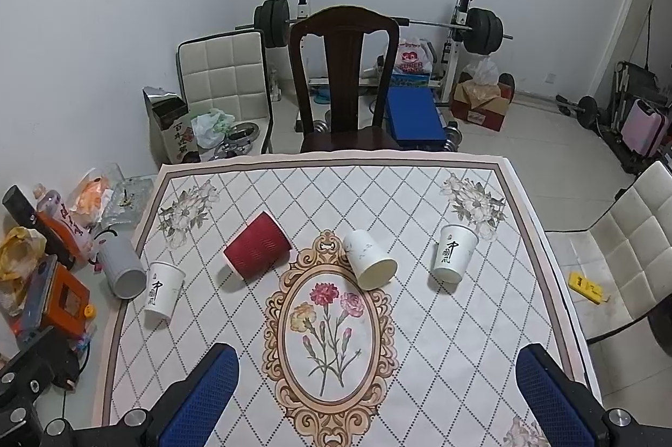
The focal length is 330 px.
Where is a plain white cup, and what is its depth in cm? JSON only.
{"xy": [372, 265], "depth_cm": 52.6}
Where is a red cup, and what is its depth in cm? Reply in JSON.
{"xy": [261, 243], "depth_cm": 53.5}
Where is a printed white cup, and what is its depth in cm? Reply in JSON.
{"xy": [165, 277], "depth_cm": 49.0}
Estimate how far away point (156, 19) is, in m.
0.83
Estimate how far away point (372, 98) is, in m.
2.21
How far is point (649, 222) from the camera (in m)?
0.81
